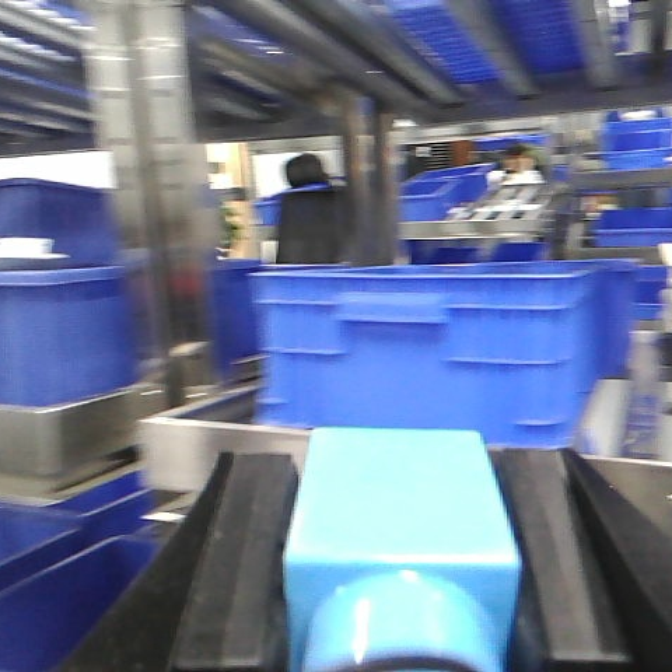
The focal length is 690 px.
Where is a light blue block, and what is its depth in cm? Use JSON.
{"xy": [401, 496], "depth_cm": 10.0}
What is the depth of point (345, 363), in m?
0.670
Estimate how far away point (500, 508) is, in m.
0.099
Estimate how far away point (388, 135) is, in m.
1.309
